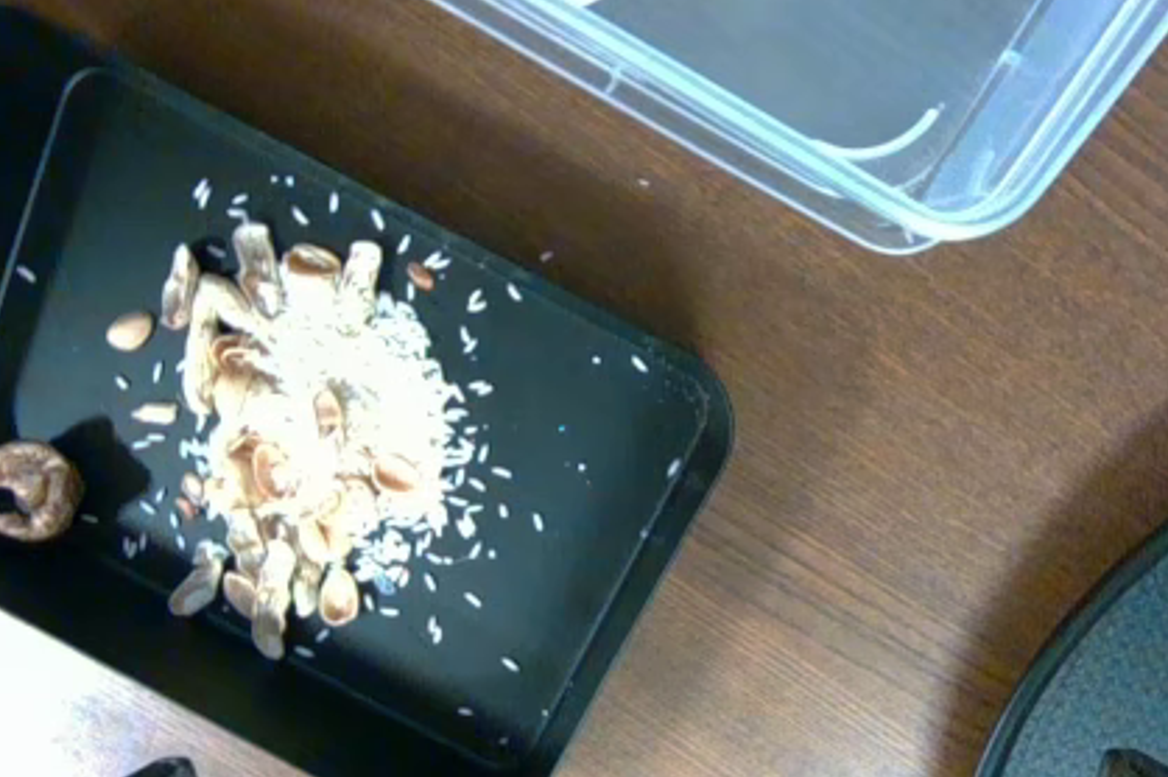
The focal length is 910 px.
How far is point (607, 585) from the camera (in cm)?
32.4
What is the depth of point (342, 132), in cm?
30.3
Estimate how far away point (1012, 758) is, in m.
0.316
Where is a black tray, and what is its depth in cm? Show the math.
Location: (68, 149)
Opposite edges: (118, 670), (366, 191)
Apparent span = √((366 − 118)² + (670 − 191)²) = 539 px
Real span ≈ 18.4 cm
Distance = focal length × real span ÷ apparent span = 910 × 18.4 ÷ 539 = 31.1 cm
